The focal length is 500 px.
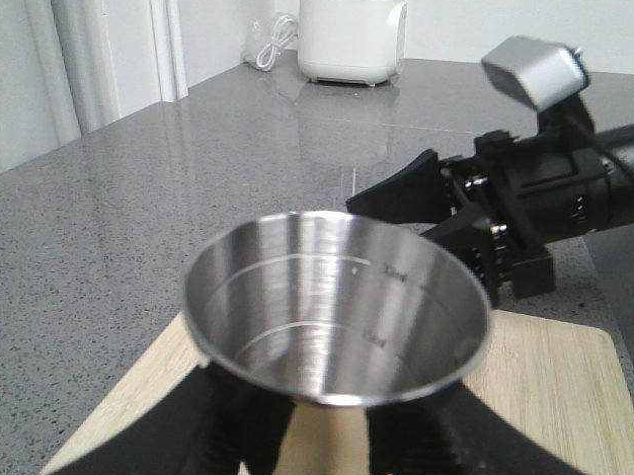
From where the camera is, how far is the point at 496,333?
330 mm

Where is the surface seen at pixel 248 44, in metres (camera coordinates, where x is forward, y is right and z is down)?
(1.106, -0.153, -0.433)

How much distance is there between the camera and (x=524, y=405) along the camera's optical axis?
10.98 inches

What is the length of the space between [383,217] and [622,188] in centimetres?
14.3

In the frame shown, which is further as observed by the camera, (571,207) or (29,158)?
(29,158)

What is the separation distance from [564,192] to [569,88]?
0.059 m

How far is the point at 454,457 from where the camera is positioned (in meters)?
0.076

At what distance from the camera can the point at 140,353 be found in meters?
0.334

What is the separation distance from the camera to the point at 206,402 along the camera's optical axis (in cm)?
8.3

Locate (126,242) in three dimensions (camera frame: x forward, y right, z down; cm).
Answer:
(45.5, -17.2, 0.4)

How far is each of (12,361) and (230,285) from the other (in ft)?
0.996

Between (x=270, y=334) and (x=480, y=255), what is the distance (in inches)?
6.75

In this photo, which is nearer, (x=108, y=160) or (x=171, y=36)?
(x=108, y=160)

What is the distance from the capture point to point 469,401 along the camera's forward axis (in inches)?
3.34

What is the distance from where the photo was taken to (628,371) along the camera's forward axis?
0.328m

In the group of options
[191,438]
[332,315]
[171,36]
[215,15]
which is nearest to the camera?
[191,438]

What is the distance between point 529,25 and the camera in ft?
3.770

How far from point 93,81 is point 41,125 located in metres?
0.115

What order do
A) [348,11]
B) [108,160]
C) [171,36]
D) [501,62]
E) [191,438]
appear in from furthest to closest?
[348,11] → [171,36] → [108,160] → [501,62] → [191,438]

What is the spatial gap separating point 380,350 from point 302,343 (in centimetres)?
1.6

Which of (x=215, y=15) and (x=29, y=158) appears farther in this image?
(x=215, y=15)

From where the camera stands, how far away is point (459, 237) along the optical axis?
24.7cm

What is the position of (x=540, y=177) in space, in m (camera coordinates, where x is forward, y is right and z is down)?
(0.273, 0.122, -0.033)
